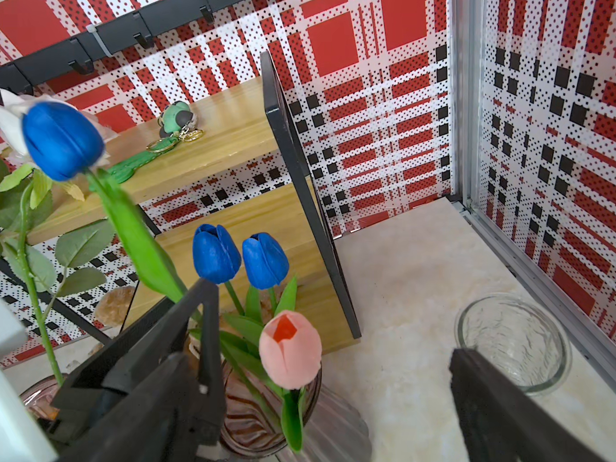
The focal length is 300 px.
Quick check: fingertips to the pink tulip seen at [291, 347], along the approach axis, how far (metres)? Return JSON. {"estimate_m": 0.042}
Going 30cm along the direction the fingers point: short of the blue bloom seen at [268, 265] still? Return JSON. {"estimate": false}
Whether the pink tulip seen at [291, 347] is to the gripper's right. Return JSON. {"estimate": false}
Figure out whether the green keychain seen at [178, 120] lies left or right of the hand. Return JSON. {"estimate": "left"}
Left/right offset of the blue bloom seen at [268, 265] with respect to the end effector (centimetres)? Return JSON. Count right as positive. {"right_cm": -4.2}
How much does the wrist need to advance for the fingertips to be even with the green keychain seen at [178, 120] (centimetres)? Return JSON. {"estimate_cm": 26.1}
